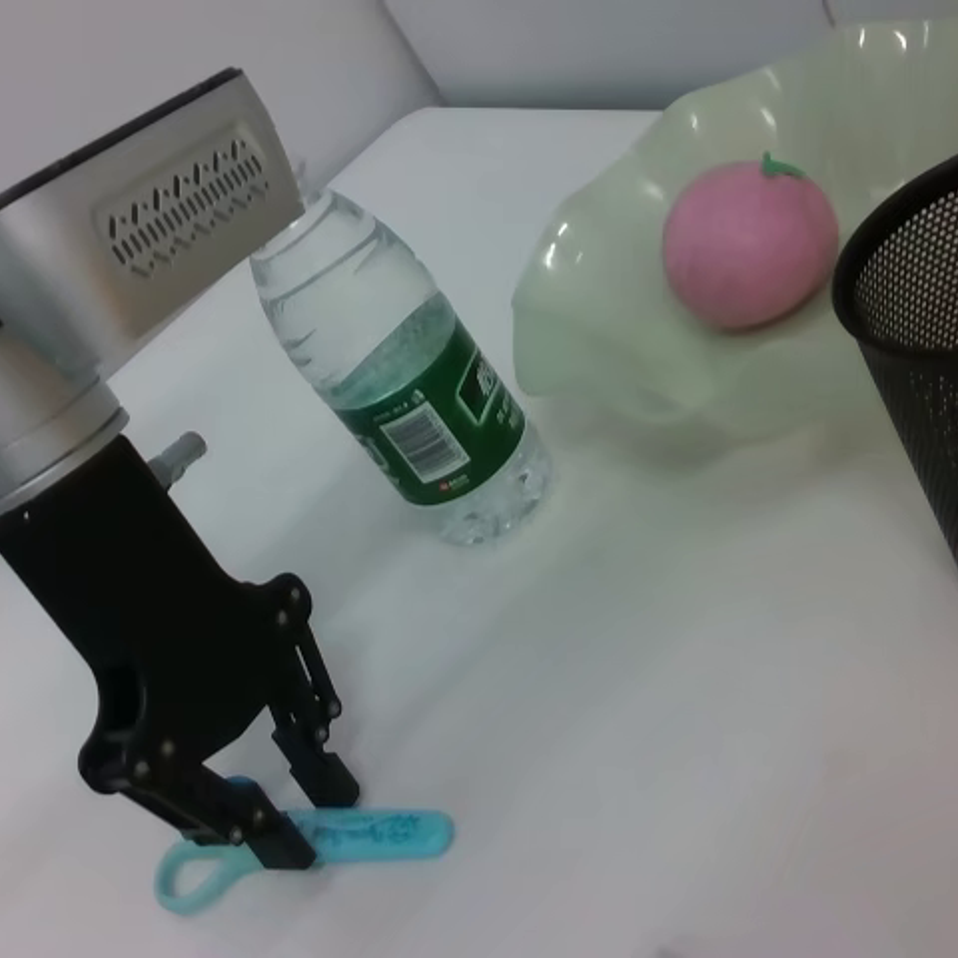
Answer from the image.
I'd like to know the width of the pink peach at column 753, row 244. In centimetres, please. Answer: 6.5
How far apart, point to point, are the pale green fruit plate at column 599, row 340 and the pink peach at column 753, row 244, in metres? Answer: 0.074
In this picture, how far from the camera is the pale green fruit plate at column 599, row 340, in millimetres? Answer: 490
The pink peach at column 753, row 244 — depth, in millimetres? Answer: 445
